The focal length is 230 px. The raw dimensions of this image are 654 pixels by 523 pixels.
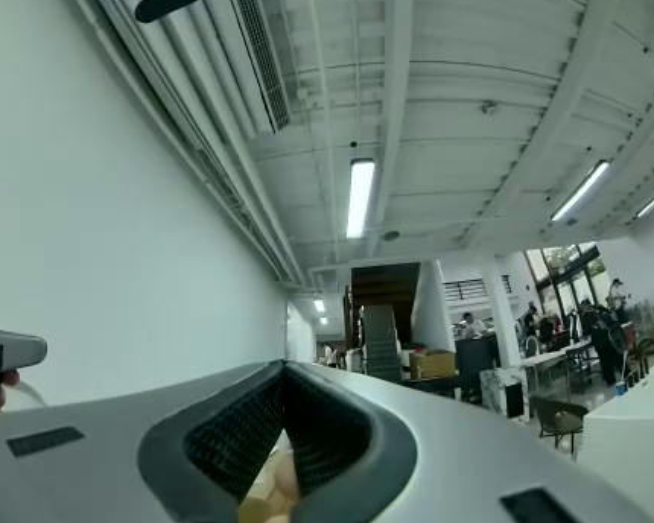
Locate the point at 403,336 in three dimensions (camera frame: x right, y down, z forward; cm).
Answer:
(144.5, 139.5, 417.5)

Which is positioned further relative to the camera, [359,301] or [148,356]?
[359,301]

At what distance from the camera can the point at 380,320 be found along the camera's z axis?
3.191 m

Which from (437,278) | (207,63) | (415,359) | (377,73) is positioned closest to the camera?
(207,63)

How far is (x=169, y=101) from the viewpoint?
3.496 feet

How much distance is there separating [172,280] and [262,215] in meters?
1.124

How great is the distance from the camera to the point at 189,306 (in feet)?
4.672

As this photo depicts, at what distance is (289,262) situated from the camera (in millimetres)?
3102

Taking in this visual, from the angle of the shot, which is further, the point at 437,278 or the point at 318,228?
the point at 437,278

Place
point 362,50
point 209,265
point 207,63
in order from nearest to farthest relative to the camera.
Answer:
1. point 207,63
2. point 362,50
3. point 209,265

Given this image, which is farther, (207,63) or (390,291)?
(390,291)

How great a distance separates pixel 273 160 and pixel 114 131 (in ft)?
4.219

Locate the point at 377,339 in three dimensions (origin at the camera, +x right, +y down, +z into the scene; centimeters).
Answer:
(70.7, 106.4, 307.6)

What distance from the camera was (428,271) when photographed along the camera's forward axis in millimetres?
3589

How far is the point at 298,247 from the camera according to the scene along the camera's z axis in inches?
126.57

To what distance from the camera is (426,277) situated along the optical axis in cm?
364.6

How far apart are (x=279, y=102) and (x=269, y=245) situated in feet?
5.373

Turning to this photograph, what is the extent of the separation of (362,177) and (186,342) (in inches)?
70.02

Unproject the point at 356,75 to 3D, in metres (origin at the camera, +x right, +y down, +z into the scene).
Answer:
(0.242, -1.248, 1.296)

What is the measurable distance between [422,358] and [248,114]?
311.4 cm

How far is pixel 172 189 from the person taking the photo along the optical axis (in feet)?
4.346

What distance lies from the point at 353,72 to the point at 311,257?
248.5 centimetres

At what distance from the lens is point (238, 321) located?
7.122 ft
